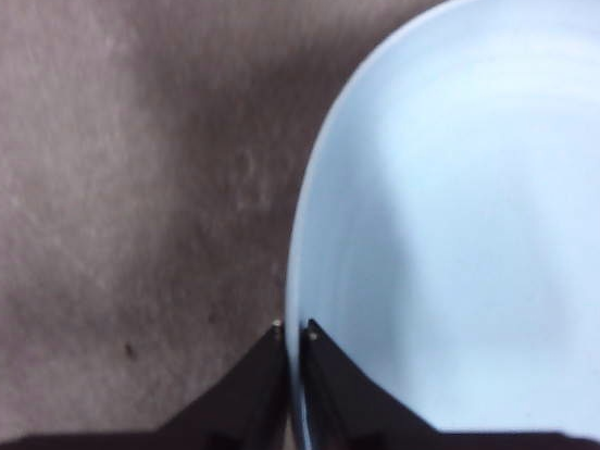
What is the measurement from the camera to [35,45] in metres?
0.190

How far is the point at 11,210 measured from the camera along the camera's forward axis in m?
0.180

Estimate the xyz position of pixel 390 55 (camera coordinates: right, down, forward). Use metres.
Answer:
(0.029, -0.054, 0.160)

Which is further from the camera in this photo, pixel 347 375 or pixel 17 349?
pixel 17 349

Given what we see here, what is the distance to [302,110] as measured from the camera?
187 mm

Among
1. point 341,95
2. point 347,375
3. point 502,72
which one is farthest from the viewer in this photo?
point 502,72

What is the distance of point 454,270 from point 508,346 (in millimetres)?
31

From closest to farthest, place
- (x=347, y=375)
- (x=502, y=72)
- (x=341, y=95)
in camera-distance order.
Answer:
(x=347, y=375), (x=341, y=95), (x=502, y=72)

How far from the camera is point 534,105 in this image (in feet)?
0.590

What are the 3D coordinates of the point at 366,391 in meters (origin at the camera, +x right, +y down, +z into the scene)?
(0.012, 0.031, 0.091)

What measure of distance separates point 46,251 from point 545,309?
0.176 metres

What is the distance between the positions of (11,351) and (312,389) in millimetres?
126

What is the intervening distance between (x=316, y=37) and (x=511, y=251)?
0.107 metres

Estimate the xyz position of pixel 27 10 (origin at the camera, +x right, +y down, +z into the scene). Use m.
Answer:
(-0.105, -0.083, 0.192)

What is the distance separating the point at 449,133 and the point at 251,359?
11.1cm

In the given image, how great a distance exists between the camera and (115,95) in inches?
7.36

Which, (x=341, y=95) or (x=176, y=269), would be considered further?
(x=176, y=269)

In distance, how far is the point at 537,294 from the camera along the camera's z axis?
17.0 cm

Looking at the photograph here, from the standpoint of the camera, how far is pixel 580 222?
17.6 cm

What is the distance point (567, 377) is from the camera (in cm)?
16.6

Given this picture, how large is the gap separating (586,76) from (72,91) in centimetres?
18.8

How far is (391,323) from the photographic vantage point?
161 millimetres

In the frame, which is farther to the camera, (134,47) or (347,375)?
(134,47)
